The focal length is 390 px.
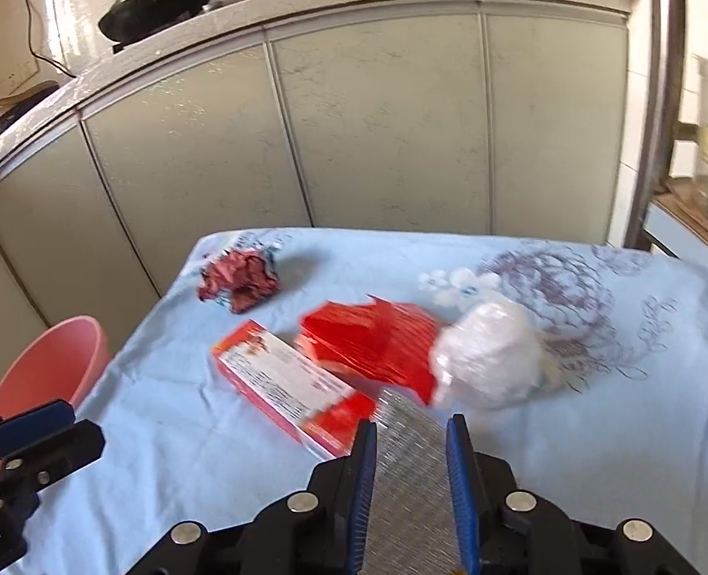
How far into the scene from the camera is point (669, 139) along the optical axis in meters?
0.269

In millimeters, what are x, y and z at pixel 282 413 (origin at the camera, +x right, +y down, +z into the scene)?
(-42, 71, 213)

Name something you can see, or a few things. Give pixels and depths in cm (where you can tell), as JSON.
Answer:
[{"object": "silver foil pouch", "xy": [401, 518], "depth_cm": 15.3}, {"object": "pink bin", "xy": [54, 367]}, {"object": "crumpled dark red wrapper", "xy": [237, 278], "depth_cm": 31.7}, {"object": "white plastic wad", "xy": [487, 357], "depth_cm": 19.1}, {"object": "metal post", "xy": [661, 69], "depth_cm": 23.7}]

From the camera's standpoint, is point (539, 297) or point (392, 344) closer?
point (392, 344)

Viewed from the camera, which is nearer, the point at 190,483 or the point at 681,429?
the point at 681,429

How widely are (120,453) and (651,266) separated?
44.6cm

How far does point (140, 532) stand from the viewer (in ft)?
0.604

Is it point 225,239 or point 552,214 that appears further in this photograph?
point 552,214

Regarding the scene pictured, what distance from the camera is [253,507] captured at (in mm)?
193

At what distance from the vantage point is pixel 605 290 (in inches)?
10.12

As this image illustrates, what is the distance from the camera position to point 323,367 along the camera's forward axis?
222 mm

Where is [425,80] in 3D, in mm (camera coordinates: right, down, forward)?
(121, -398, 658)

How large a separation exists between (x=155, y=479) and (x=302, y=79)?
652 mm

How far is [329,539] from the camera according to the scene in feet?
0.221

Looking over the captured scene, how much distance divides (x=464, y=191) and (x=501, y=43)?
0.339 metres

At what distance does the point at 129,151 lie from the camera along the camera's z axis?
0.644 meters

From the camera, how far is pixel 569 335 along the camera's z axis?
239 millimetres

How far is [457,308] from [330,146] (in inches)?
21.05
